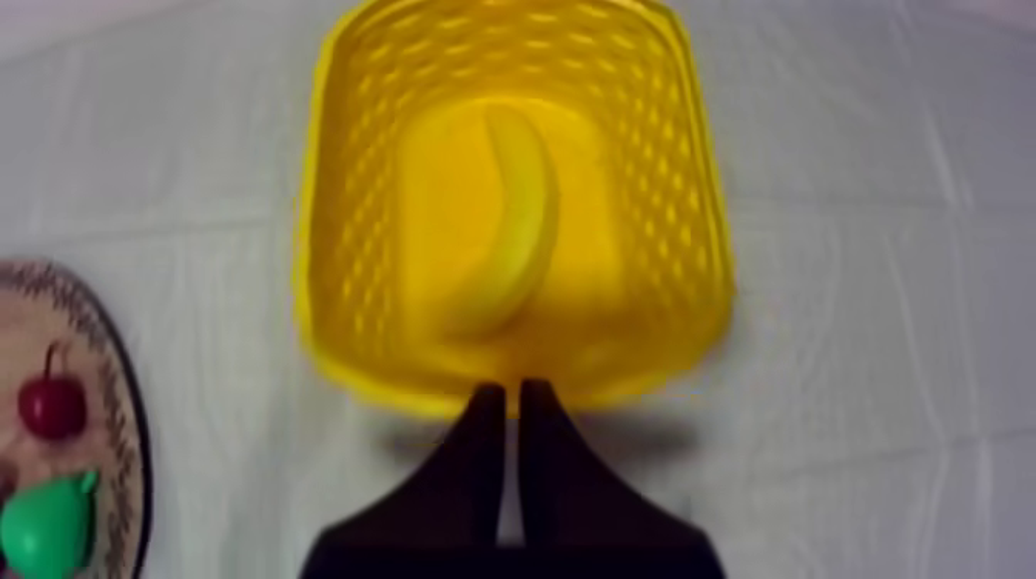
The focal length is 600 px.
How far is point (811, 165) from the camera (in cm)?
36.3
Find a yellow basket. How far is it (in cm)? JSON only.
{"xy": [347, 231], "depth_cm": 26.7}
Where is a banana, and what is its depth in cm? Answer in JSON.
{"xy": [509, 231], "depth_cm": 34.0}
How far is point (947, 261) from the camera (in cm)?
35.2
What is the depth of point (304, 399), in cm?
32.1
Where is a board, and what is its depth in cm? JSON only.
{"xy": [124, 401], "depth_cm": 30.7}
